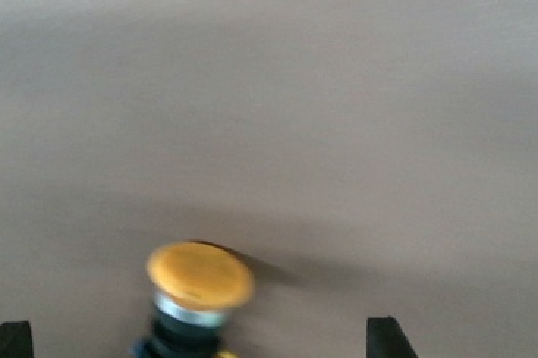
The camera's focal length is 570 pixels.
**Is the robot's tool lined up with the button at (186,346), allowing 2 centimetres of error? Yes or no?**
No

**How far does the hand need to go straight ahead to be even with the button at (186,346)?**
Only counting the approach direction, the button at (186,346) is forward of the fingertip plane by 2.0 inches.

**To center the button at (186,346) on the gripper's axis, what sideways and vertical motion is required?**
Aligning the claw with the button at (186,346) in the tool frame takes 0.3 inches left and 1.3 inches down.

